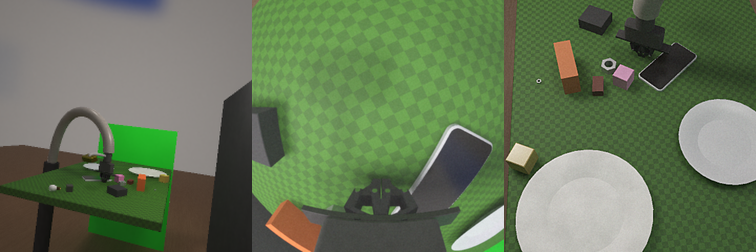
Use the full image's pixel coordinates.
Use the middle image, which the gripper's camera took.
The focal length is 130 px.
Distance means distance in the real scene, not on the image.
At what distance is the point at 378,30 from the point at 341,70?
46mm

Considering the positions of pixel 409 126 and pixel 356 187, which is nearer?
pixel 409 126

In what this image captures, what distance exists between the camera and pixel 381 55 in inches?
3.81

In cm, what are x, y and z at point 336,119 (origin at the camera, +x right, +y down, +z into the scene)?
(-3.7, -0.6, 11.5)

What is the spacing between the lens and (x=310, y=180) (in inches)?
5.58

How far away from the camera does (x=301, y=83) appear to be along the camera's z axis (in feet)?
0.349

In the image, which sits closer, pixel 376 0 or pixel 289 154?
pixel 376 0

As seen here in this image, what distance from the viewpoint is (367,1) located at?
0.081m

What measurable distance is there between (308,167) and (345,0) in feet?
0.578

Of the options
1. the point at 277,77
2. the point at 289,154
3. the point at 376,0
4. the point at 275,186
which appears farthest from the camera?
the point at 275,186

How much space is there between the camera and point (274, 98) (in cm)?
11.2

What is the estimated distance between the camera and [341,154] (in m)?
0.126

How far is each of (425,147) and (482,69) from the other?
0.312 ft

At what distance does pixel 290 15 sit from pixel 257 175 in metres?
0.243

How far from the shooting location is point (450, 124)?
11.1 centimetres

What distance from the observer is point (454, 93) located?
0.102 m

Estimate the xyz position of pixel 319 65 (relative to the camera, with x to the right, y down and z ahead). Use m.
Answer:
(-0.051, -0.053, 0.101)

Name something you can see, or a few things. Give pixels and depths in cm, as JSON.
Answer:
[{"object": "plate", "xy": [489, 224], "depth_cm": 16.9}, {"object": "block", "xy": [294, 226], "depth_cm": 13.8}, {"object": "phone", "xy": [449, 169], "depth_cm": 11.6}, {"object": "box", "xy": [258, 134], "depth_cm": 9.4}]
